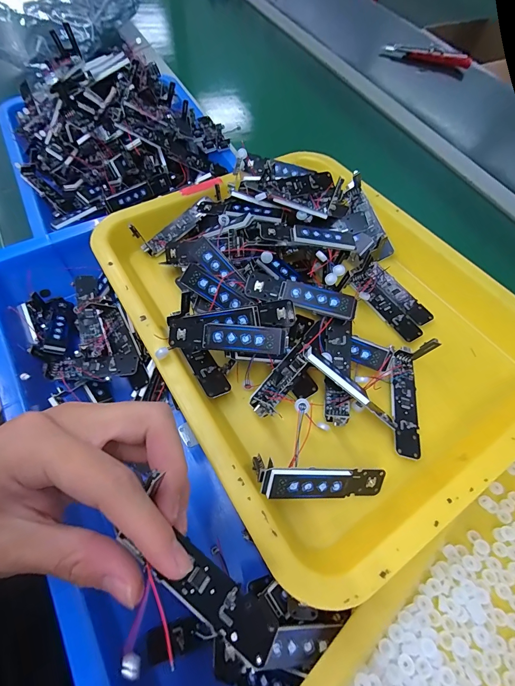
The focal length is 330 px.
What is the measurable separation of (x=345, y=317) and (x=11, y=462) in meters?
0.195

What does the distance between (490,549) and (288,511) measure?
141mm

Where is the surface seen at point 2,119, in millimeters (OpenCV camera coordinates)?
(-377, -331, 486)

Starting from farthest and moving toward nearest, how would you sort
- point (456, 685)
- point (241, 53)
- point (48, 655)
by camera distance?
point (241, 53)
point (48, 655)
point (456, 685)

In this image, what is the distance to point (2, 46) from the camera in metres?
0.578

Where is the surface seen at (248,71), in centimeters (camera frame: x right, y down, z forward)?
(-3.7, -114.4, 138.4)

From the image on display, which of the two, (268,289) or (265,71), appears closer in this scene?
(268,289)

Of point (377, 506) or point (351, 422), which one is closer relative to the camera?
point (377, 506)

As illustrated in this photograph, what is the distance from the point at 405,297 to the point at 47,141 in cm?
41.7

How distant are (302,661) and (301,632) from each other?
0.013 metres

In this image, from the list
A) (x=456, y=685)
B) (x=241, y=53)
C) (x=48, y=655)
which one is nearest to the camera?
(x=456, y=685)

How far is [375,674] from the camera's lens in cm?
18.4

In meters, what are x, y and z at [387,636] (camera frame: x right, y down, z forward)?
(0.076, 0.172, 0.192)

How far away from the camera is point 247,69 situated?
1377 mm

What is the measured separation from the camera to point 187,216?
31.2cm

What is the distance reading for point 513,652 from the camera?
191 mm

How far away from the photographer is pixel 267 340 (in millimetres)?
213

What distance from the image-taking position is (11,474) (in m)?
0.126

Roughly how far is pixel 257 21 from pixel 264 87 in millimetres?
310

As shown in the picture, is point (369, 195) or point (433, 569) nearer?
point (433, 569)

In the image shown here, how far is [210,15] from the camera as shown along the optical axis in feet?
3.818

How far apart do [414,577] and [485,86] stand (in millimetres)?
967

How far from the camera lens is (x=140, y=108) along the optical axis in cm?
37.8
